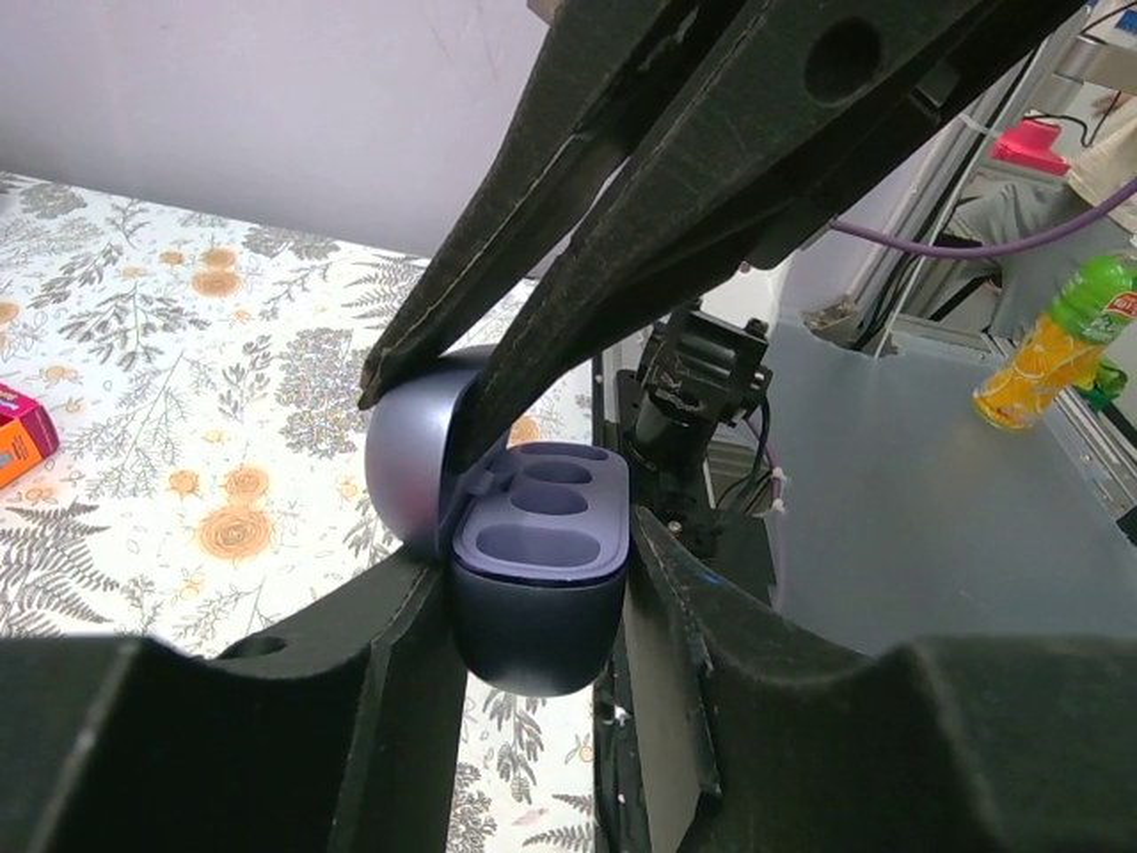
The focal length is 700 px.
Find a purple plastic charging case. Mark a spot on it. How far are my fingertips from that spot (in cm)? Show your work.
Where the fingertips would meet: at (548, 517), depth ≈ 14.9 cm
Purple plastic charging case: at (526, 528), depth ≈ 10.7 cm
Forward = object depth − fingertip depth = 10.7 − 14.9 = -4.2 cm
Right of the fingertips ≈ -0.3 cm
Down from the fingertips ≈ -0.3 cm
Straight-line distance = √(forward² + right² + down²) = √((-4.2)² + (-0.3)² + (-0.3)²) = 4.2 cm
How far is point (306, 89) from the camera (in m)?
0.649
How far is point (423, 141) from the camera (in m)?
0.679
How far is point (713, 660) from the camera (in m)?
0.068
